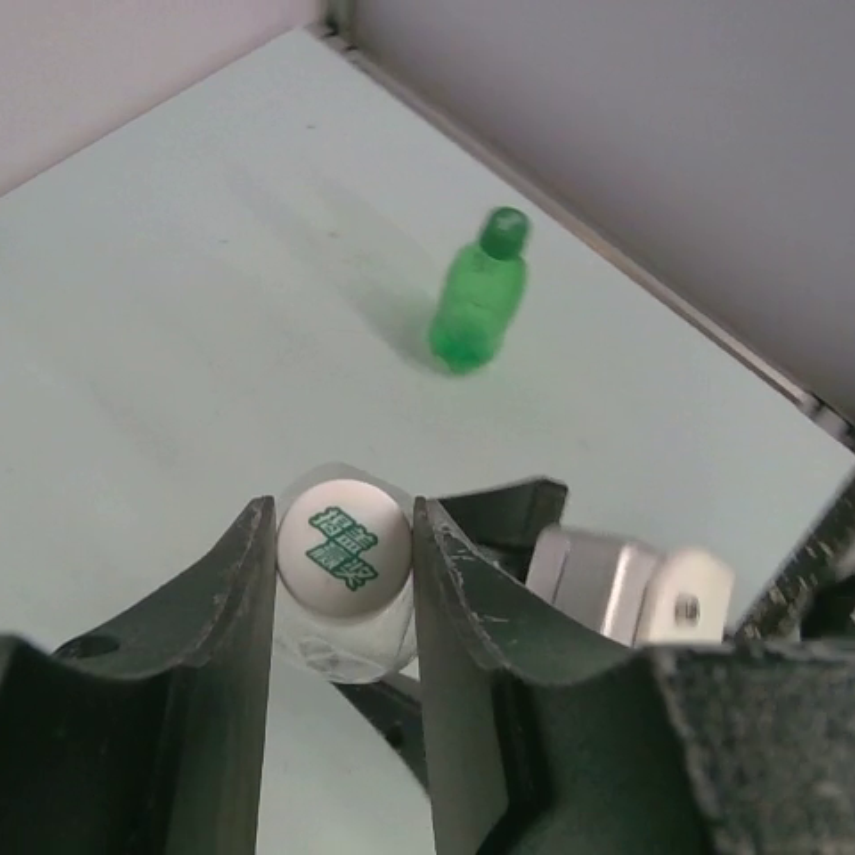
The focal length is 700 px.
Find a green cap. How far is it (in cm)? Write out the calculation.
Pixel: (503, 239)
Edge pixels: (493, 257), (516, 211)
Size in the image = √((516 − 493)² + (257 − 211)²) = 51 px
Physical size ≈ 3.2 cm
Depth = focal length × physical size ÷ size in the image = 700 × 3.2 ÷ 51 = 43.9 cm
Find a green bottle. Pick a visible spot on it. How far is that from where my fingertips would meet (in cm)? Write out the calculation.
Where the fingertips would meet: pixel (348, 515), depth ≈ 14.9 cm
Green bottle: pixel (483, 293), depth ≈ 50.2 cm
Forward = object depth − fingertip depth = 50.2 − 14.9 = 35.3 cm
Right of the fingertips ≈ 9.3 cm
Down from the fingertips ≈ -11.8 cm
Straight-line distance = √(forward² + right² + down²) = √(35.3² + 9.3² + (-11.8)²) = 38.4 cm
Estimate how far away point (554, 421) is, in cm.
57.5
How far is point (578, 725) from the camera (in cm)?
4.1
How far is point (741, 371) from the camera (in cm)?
60.9
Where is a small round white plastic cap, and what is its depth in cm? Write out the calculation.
Pixel: (344, 538)
Edge pixels: (344, 480), (344, 618)
Size in the image = 618 − 480 = 138 px
Physical size ≈ 2.8 cm
Depth = focal length × physical size ÷ size in the image = 700 × 2.8 ÷ 138 = 14.2 cm
